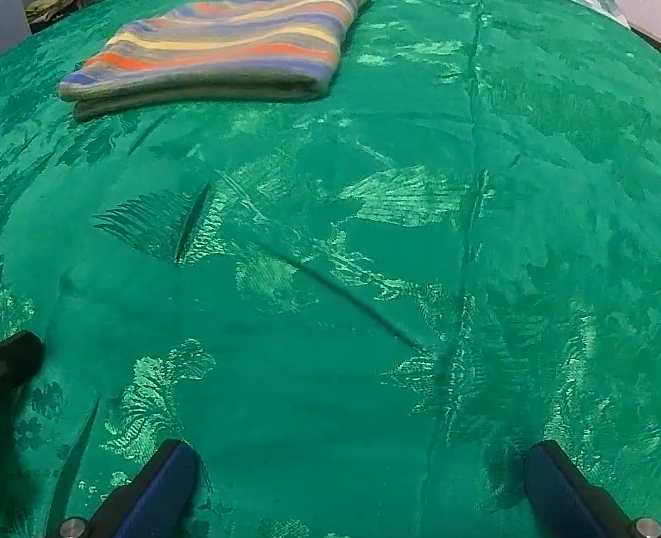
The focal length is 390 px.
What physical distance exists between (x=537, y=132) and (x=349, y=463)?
6.99 inches

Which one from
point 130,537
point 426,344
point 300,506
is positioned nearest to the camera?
point 130,537

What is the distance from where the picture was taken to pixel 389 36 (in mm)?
246

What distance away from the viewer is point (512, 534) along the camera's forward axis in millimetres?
72

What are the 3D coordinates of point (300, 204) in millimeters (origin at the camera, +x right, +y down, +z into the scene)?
(-11, -23, 136)

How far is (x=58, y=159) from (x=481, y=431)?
23.7cm

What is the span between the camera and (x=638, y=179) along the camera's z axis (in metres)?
0.15

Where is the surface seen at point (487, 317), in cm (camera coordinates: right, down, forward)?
(4.7, 1.3, 10.8)

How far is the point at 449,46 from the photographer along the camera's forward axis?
23.4cm

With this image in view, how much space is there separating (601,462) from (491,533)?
0.04 m

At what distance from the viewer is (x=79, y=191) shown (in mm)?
151

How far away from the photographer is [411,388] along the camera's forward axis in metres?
0.10

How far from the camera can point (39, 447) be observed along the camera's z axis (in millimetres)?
86

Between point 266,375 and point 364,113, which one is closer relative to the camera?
point 266,375

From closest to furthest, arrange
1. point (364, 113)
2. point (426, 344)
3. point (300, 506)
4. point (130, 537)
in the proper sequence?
point (130, 537) < point (300, 506) < point (426, 344) < point (364, 113)

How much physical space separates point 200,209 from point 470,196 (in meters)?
0.10

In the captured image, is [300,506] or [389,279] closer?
[300,506]

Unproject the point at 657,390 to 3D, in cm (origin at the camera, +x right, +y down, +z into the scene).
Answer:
(10.9, 3.5, 9.0)

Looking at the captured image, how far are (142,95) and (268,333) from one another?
178 mm

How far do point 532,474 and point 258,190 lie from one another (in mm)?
129

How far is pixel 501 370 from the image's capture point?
0.10 metres

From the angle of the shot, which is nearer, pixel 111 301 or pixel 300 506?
pixel 300 506

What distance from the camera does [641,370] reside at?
0.10 m
